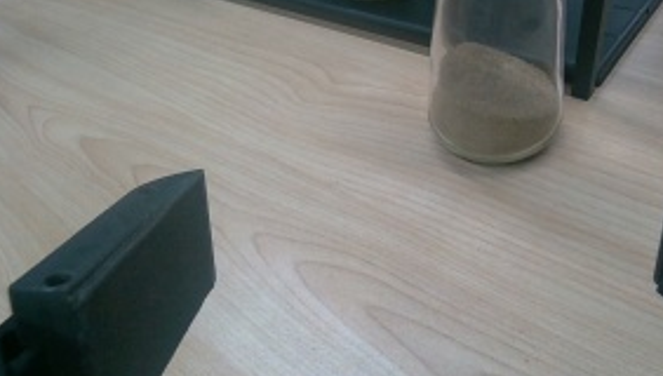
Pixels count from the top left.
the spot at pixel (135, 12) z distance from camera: 0.450 m
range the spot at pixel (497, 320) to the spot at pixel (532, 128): 0.089 m
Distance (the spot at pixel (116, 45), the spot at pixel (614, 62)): 0.352 m
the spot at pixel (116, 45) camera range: 0.404 m
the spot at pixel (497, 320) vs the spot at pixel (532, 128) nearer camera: the spot at pixel (497, 320)
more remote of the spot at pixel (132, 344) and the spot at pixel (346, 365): the spot at pixel (346, 365)
